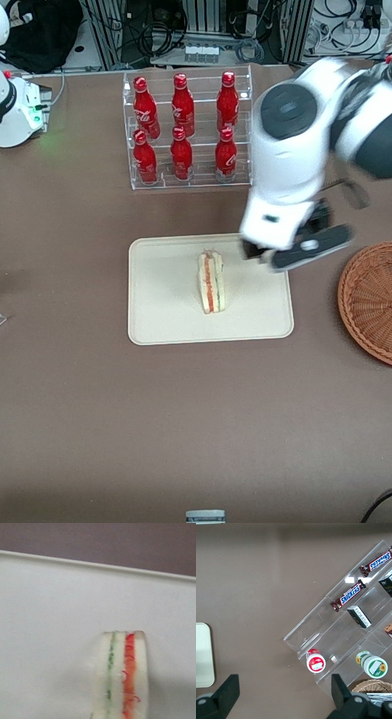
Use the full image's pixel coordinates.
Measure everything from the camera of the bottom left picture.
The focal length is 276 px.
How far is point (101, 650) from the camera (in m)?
0.28
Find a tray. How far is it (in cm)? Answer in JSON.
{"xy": [26, 631], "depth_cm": 31.2}
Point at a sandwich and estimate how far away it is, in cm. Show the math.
Location: (119, 702)
Endpoints: (93, 699), (149, 706)
Size in pixels = √((149 − 93)² + (706 − 699)²) = 56 px
True size ≈ 5.7 cm
Distance from the camera = focal length × true size ÷ size in pixels = 276 × 5.7 ÷ 56 = 28.1 cm
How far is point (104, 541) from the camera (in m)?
0.30
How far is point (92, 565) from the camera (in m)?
0.30
